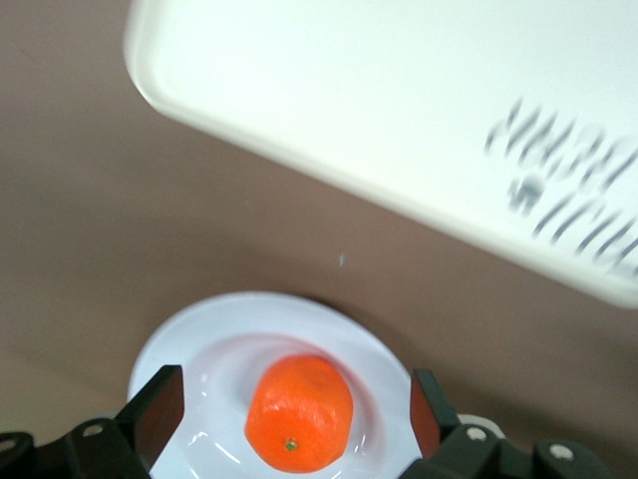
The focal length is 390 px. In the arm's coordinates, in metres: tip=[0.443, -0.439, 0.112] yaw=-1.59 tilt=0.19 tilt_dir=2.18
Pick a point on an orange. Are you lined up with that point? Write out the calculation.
Orange: pixel (299, 413)
Spot straight below the gripper: (327, 310)
Offset right in the image ~ -0.016 m
Offset up in the image ~ -0.061 m
Image right, in the arm's axes = (cos(yaw), sin(yaw)) = (cos(-1.59), sin(-1.59)) = (-0.019, -1.000)
Image up, in the arm's axes = (-sin(yaw), cos(yaw)) = (1.000, -0.019)
Move = offset right * image right + offset up * image up = -0.016 * (-0.019, -1.000) + (-0.061) * (1.000, -0.019) = (-0.061, 0.017) m
New position = tip + move = (0.443, -0.439) + (-0.061, 0.017) = (0.382, -0.422) m
Length of the move = sqrt((-0.061)**2 + 0.017**2) = 0.063 m
Lined up (within 0.02 m)? 0.063 >= 0.02, so no
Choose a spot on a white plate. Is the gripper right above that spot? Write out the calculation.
White plate: pixel (199, 340)
Spot straight below the gripper: (327, 310)
Offset right in the image ~ -0.094 m
Offset up in the image ~ -0.029 m
Image right, in the arm's axes = (cos(yaw), sin(yaw)) = (cos(-1.59), sin(-1.59)) = (-0.019, -1.000)
Image up, in the arm's axes = (-sin(yaw), cos(yaw)) = (1.000, -0.019)
Move = offset right * image right + offset up * image up = -0.094 * (-0.019, -1.000) + (-0.029) * (1.000, -0.019) = (-0.027, 0.095) m
New position = tip + move = (0.443, -0.439) + (-0.027, 0.095) = (0.416, -0.344) m
Length of the move = sqrt((-0.027)**2 + 0.095**2) = 0.099 m
Lined up (within 0.02 m)? 0.099 >= 0.02, so no
